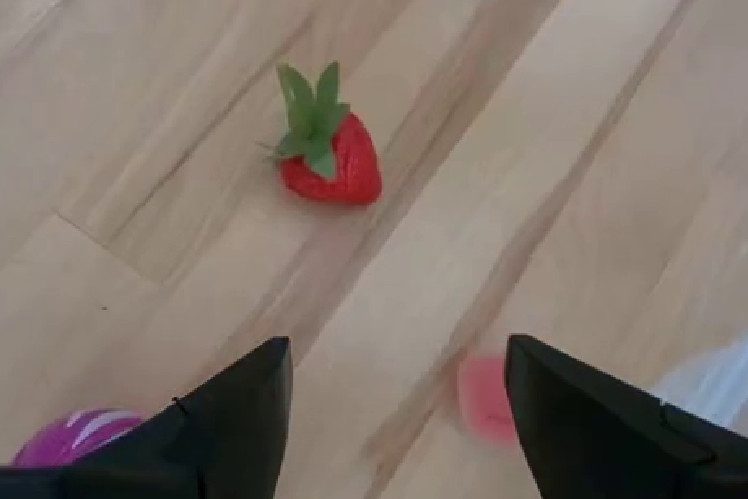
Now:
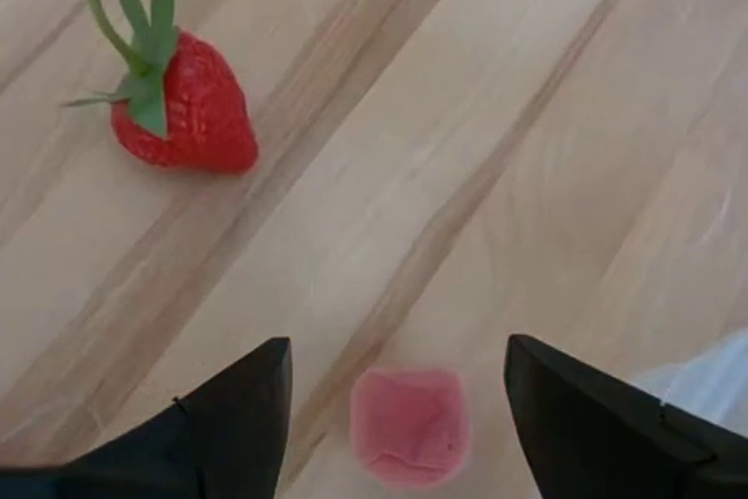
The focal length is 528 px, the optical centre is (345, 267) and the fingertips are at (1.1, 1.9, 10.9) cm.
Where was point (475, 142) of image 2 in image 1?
[546, 176]
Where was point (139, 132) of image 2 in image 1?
[311, 177]
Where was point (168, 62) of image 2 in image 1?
[335, 130]
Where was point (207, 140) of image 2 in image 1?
[355, 182]
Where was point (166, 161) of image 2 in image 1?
[325, 197]
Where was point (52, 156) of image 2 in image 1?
[233, 194]
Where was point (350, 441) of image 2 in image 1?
[460, 411]
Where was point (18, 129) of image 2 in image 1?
[209, 174]
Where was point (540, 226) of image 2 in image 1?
[602, 241]
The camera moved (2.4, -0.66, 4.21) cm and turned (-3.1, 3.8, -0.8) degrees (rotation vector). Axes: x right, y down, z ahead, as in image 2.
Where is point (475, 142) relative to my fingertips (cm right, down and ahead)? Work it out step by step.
In image 1: (546, 176)
Lens distortion: small
Without the rotation = (546, 176) rotated by (3.1, -3.8, 0.8) degrees = (510, 151)
Shift in x = 510 - 475 = 35 px
Pixels from centre = 510 - 345 = 165 px
Depth = (focal length * move right - pixels from centre * move ahead) / shift = (528 * 2.4 - 165 * 4.21) / 35 = (1267.2 - 694.65) / 35 = 572.55 / 35 = 16.4 cm
Right of the camera = (x - centre x) * depth / focal length = (475 - 345) * 16.4 / 528 = 4.0 cm
Down from the camera = (y - centre y) * depth / focal length = (142 - 267) * 16.4 / 528 = -3.9 cm
From the fingertips = (right, down, depth) - fingertips = (4.0, -3.9, 16.4) - (1.1, 1.9, 10.9) = (2.9, -5.8, 5.5) cm
Is that point where the fingertips would close? no
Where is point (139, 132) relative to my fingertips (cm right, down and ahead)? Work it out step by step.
In image 1: (311, 177)
Lens distortion: small
Without the rotation = (311, 177) rotated by (3.1, -3.8, 0.8) degrees = (277, 146)
Shift in x = 277 - 139 = 138 px
Pixels from centre = 277 - 345 = -68 px
Depth = (focal length * move right - pixels from centre * move ahead) / shift = (528 * 2.4 - (-68) * 4.21) / 138 = (1267.2 - (-286.28)) / 138 = 1553.48 / 138 = 11.3 cm
Right of the camera = (x - centre x) * depth / focal length = (139 - 345) * 11.3 / 528 = -4.4 cm
Down from the camera = (y - centre y) * depth / focal length = (132 - 267) * 11.3 / 528 = -2.9 cm
From the fingertips = (right, down, depth) - fingertips = (-4.4, -2.9, 11.3) - (1.1, 1.9, 10.9) = (-5.5, -4.8, 0.4) cm
Is that point where the fingertips would close? no
